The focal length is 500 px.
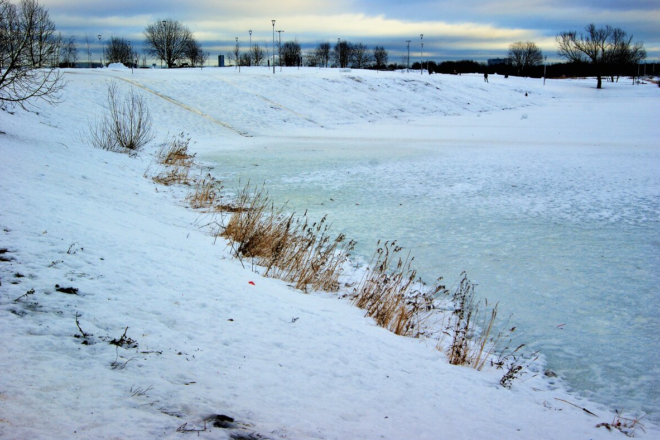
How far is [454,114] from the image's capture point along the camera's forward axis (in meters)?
40.4

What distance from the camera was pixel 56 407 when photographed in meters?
2.84

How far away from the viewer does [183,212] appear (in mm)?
10081

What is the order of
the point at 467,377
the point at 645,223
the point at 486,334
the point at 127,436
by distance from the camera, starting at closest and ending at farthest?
the point at 127,436 → the point at 467,377 → the point at 486,334 → the point at 645,223

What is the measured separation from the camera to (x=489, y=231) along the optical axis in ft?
31.2

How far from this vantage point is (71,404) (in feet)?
9.53

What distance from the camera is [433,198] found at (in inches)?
479

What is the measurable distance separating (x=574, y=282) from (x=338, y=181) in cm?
798

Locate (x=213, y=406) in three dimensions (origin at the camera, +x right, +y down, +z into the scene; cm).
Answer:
(-74, 120, 324)

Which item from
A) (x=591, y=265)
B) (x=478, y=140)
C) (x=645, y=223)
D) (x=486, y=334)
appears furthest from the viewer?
(x=478, y=140)

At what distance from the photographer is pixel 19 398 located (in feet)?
9.36

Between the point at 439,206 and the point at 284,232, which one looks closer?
the point at 284,232

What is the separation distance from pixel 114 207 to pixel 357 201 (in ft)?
18.1

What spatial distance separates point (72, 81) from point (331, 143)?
1541 centimetres

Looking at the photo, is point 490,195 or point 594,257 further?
point 490,195

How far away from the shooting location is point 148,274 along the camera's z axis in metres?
4.98

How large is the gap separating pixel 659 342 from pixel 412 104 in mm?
36569

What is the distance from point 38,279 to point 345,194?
896 centimetres

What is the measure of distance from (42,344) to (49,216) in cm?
276

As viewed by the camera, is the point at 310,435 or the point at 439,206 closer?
the point at 310,435

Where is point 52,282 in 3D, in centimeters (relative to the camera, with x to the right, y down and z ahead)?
(-235, 53, 426)

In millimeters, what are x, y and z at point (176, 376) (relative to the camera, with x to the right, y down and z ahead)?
(-1066, 1079, 3488)

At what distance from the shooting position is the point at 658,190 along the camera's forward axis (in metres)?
12.7
